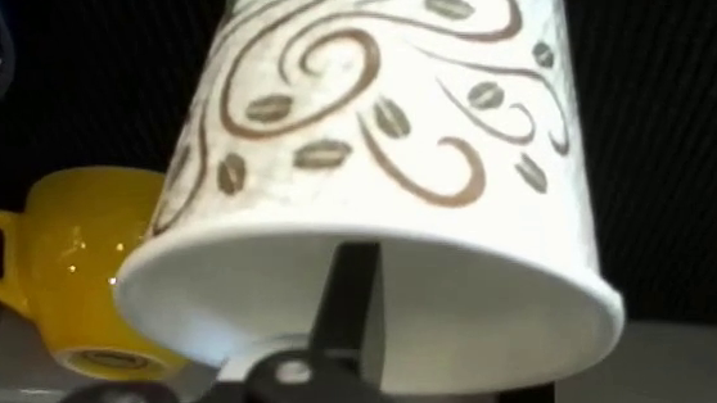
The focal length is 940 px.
Query: Looking at this photo, what's the depth of the surface at (x=362, y=150)? Answer in m. A rough figure will do. Leave out the unit.
Result: 0.13
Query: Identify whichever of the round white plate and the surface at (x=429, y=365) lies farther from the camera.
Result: Not in the image.
